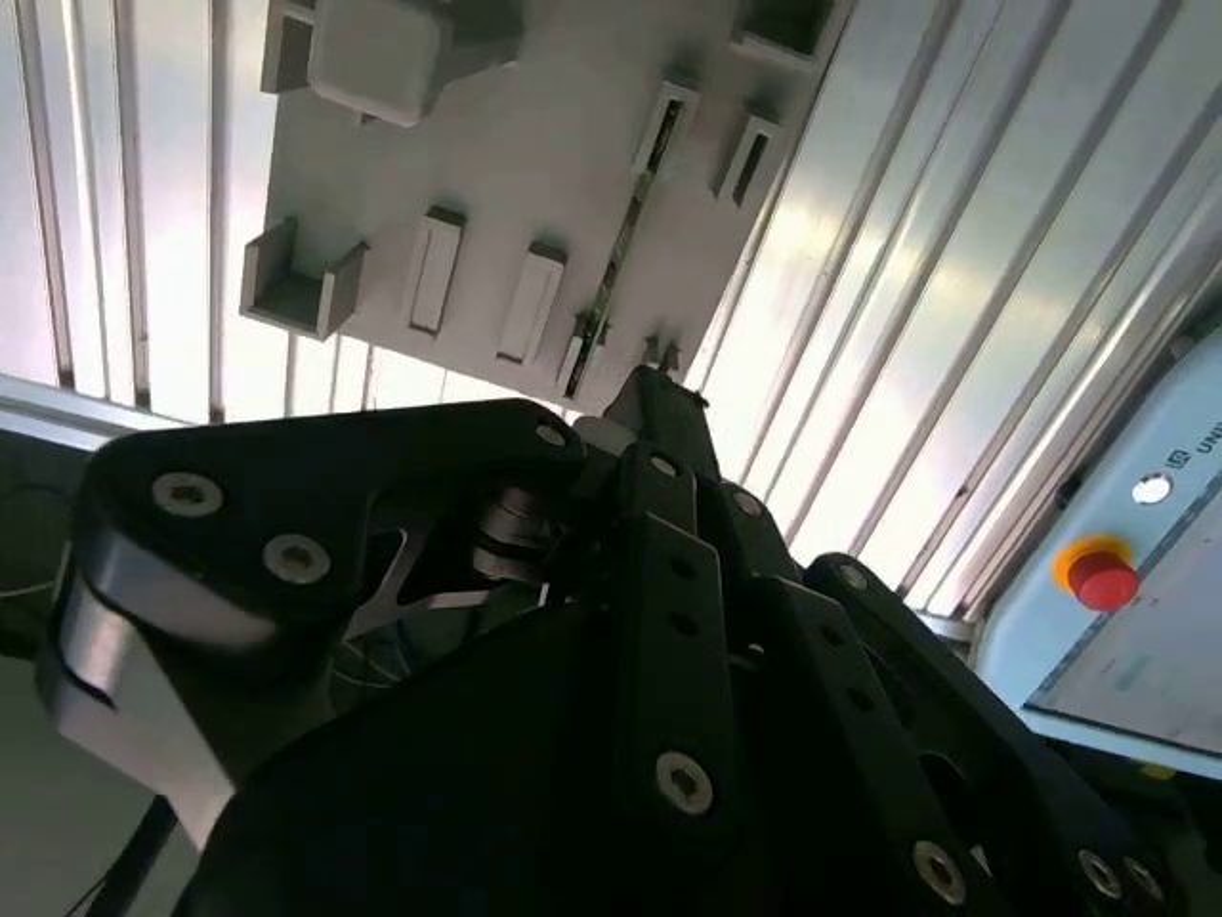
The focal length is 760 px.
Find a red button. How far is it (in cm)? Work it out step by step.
Location: (1104, 583)
Edges: (1081, 602), (1123, 560)
Apparent size = sqrt((1123 - 1081)**2 + (602 - 560)**2) = 59 px
Real size ~ 2.8 cm
Depth = focal length * real size / apparent size = 760 * 2.8 / 59 = 36.1 cm
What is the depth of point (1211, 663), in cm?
42.2
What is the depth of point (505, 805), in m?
0.065
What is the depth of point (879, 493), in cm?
41.0
